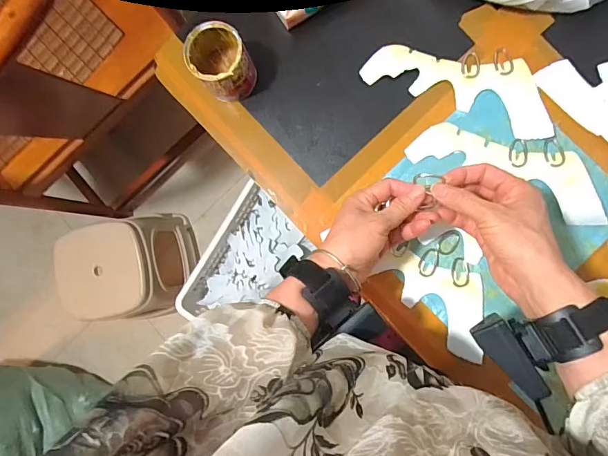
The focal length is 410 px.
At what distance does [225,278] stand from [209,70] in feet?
2.16

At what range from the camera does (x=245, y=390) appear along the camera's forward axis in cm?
28.6

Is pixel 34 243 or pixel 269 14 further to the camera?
pixel 34 243

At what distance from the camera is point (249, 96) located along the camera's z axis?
500 millimetres

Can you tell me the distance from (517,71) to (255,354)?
418 millimetres

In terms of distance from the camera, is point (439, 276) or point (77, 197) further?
point (77, 197)

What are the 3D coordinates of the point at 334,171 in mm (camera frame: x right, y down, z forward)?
(36, -68, 487)

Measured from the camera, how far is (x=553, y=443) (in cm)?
31.4

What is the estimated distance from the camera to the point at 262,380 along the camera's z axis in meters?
0.29

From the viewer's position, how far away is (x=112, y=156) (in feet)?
3.97

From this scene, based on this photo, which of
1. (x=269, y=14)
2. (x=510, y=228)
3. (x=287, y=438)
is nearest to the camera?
(x=287, y=438)

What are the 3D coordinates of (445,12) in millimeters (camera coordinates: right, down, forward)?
(166, -252, 477)

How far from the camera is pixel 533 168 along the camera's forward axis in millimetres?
455

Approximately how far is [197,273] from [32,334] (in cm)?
71.0

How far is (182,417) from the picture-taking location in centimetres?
25.1

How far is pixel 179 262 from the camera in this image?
113.6cm

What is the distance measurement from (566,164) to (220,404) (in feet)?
1.41

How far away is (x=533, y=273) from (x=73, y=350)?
1417 millimetres

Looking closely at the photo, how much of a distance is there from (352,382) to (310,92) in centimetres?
35.1

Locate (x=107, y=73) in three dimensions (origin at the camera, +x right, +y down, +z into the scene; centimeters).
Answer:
(-39.6, -31.1, 82.1)

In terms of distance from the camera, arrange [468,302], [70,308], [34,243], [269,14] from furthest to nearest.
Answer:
[34,243] → [70,308] → [269,14] → [468,302]

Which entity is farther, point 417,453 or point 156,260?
point 156,260

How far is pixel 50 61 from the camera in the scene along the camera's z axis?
83.3 cm
